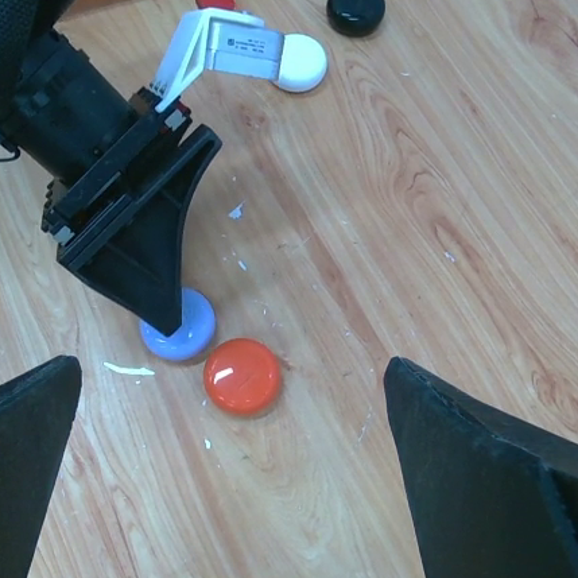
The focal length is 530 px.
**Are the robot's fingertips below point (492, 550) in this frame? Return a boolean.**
False

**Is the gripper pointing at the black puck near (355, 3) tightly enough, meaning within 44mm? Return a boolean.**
False

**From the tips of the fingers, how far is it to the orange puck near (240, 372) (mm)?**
183

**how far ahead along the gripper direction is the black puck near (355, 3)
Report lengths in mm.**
387

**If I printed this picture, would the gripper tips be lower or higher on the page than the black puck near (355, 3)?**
Lower

